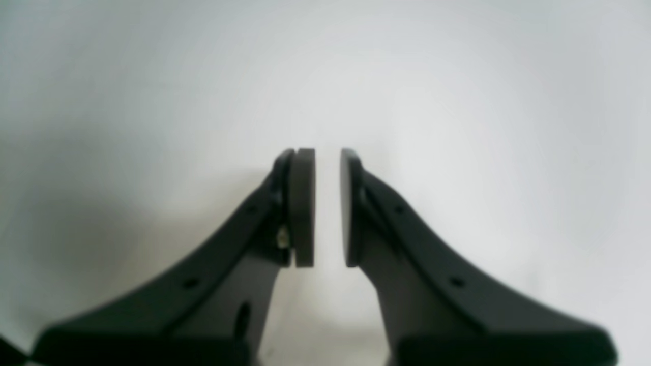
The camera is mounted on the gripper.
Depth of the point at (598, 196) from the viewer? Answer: 16.8 cm
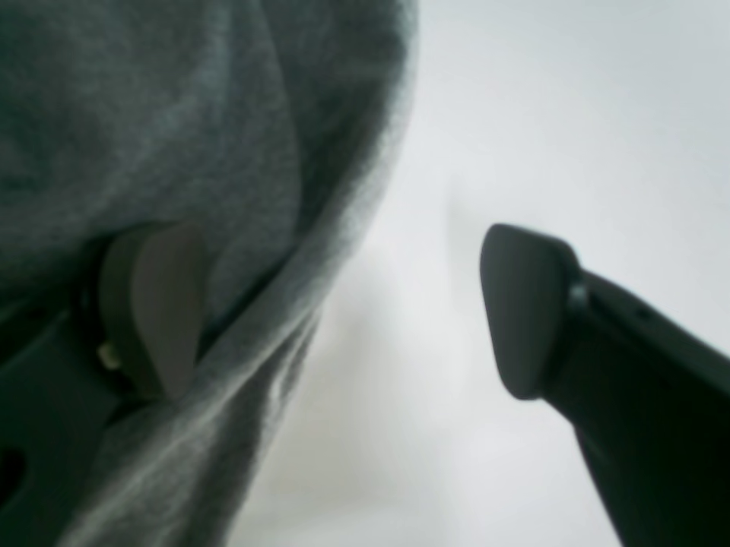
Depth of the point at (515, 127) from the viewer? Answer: 19.2 cm
